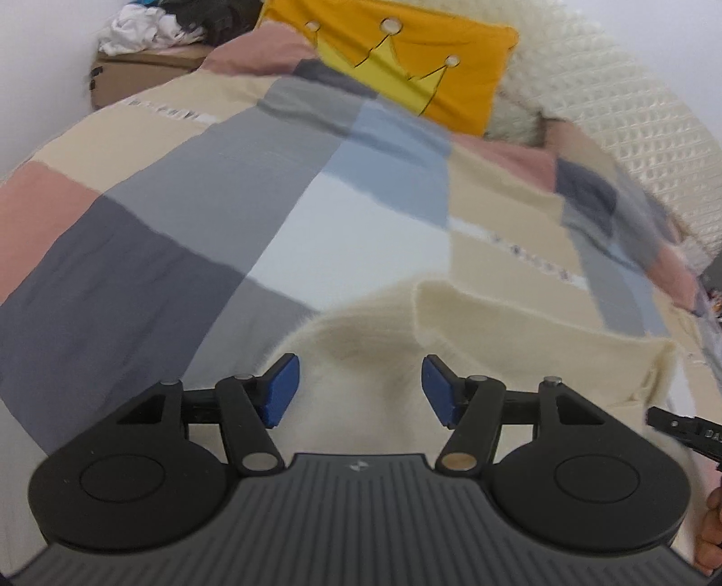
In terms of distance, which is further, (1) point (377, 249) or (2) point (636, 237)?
(2) point (636, 237)

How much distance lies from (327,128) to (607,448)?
53.0 centimetres

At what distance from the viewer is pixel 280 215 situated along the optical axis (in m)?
0.31

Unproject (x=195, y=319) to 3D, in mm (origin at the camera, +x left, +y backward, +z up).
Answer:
(109, -208, -24)

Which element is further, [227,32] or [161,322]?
[227,32]

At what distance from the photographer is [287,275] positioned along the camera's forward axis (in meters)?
0.27

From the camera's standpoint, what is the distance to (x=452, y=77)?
0.67 metres

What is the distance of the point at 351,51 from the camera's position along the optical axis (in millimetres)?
651

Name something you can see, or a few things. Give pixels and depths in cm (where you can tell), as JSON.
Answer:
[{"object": "patchwork quilt", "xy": [180, 225], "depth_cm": 26.0}, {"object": "cream sweater", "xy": [496, 333], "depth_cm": 20.3}, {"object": "yellow crown pillow", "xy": [406, 59], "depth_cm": 65.8}, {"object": "cardboard box", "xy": [134, 79], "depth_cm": 62.2}, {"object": "cream quilted headboard", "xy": [632, 112]}]

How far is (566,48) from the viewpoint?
0.65m

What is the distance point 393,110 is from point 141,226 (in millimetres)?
483

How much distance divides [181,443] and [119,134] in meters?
0.44

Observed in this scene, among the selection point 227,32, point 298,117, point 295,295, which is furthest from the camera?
point 227,32

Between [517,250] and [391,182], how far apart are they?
0.19 meters

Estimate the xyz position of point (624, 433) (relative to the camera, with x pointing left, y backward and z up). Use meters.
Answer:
(-0.064, -0.057, -0.036)

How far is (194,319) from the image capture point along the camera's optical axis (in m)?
0.21

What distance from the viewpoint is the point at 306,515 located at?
0.05 meters

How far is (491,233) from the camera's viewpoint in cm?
42.9
